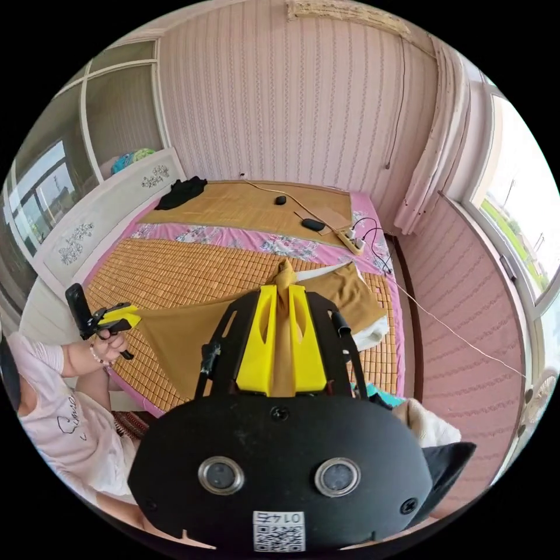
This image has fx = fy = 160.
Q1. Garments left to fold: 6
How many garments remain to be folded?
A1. 6 garments

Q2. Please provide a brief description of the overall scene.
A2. The photo shows a bedroom with pink patterned walls, in which a bed is covered with a woven mat and pink floral fabric. A person at the left holds a yellow and black gripper, while a similar gripper in the foreground grasps a piece of brown cloth. Cables and a power strip lie on the bed, and a bright window is at the right.

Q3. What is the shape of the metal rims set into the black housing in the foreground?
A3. Circular

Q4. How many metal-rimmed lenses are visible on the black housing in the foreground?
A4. Two lenses

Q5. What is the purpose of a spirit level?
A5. A spirit level is used to check whether a surface is perfectly horizontal or vertical.

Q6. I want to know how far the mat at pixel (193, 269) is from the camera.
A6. Around 70.9 cm

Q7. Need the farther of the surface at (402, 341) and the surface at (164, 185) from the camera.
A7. The surface at (164, 185)

